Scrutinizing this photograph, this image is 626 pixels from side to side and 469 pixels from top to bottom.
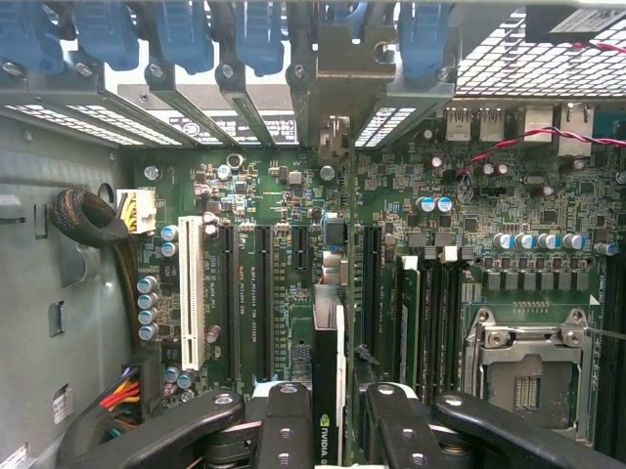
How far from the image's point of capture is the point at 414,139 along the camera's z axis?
0.22 m

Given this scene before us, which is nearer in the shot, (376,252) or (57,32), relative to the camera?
(57,32)

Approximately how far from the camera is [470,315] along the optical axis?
22.6cm

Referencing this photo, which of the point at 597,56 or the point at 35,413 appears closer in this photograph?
the point at 597,56

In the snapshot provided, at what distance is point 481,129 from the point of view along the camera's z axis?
0.20 m

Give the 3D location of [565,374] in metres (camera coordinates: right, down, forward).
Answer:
(0.152, 0.081, 0.228)

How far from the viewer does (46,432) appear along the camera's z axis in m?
0.16

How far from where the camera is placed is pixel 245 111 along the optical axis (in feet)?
0.45

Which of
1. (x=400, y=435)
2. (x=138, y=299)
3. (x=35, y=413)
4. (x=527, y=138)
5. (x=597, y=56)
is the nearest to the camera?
(x=400, y=435)

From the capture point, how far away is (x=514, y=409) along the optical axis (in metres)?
0.23

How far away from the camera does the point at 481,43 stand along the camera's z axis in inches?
4.81

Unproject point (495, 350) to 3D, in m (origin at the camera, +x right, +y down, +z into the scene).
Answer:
(0.107, 0.065, 0.222)

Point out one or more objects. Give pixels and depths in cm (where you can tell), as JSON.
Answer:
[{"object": "gpu", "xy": [328, 333]}, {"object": "motherboard", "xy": [489, 195], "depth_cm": 21.9}]

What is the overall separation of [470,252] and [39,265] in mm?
200

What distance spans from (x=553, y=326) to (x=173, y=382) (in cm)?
22.5

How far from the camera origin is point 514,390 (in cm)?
22.8

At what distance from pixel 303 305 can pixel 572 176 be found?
0.17 m

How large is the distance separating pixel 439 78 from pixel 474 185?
0.12 m
